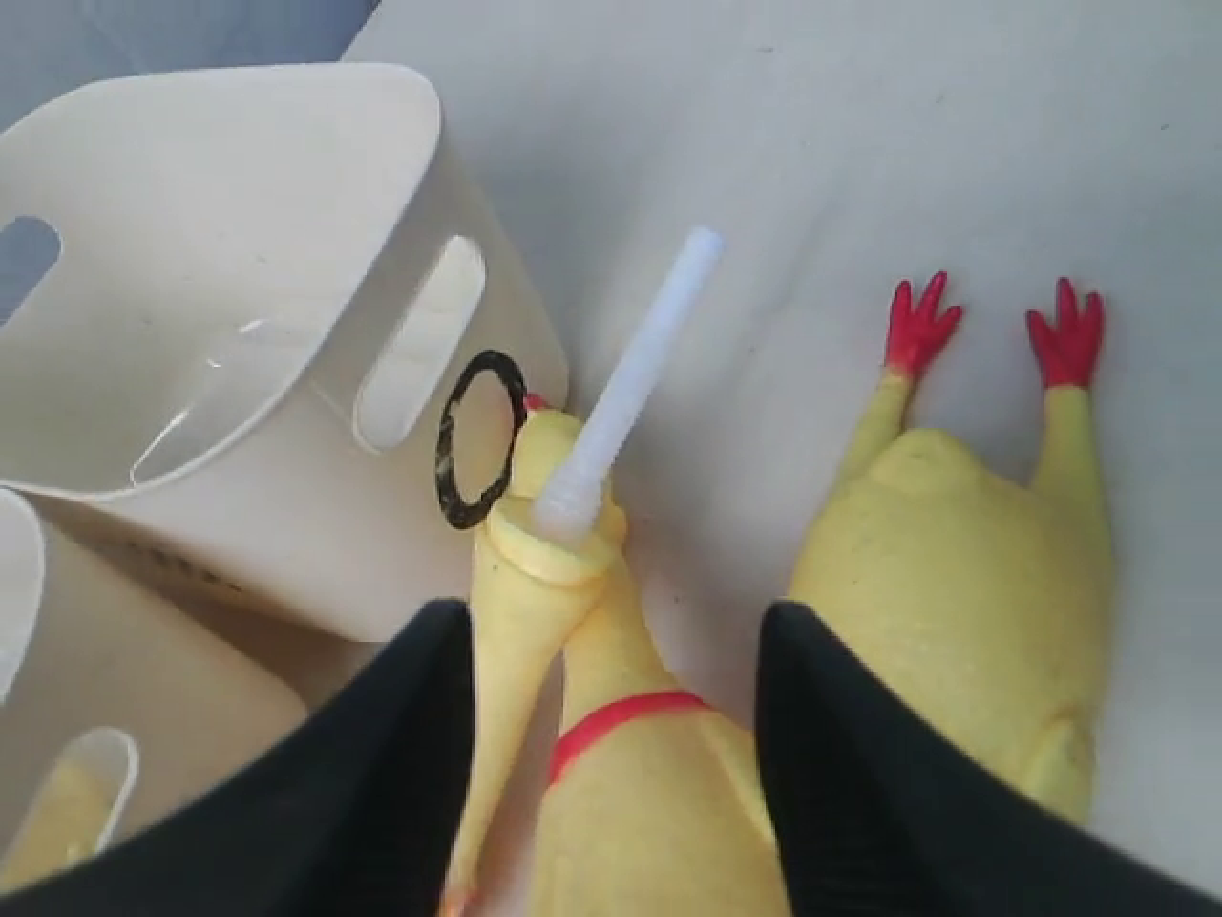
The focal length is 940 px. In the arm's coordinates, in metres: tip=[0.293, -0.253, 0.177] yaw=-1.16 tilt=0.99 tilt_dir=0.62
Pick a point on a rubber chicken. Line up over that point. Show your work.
Rubber chicken: at (961, 577)
Spot straight below the gripper: (816, 891)
Offset right in the picture ≈ 0.053 m
Offset up in the picture ≈ 0.059 m
Picture right, in the arm's axes = (cos(yaw), sin(yaw)) = (cos(-1.16), sin(-1.16)) = (0.399, -0.917)
Picture up, in the arm's axes = (-sin(yaw), cos(yaw)) = (0.917, 0.399)
Move = offset right × picture right + offset up × picture up = 0.053 × (0.399, -0.917) + 0.059 × (0.917, 0.399) = (0.075, -0.025) m
Goal = tip + move = (0.293, -0.253) + (0.075, -0.025) = (0.368, -0.278) m
Length of the move = √(0.075² + (-0.025)²) = 0.079 m
Already lined up (within 0.02 m)? 0.079 ≥ 0.02, so no
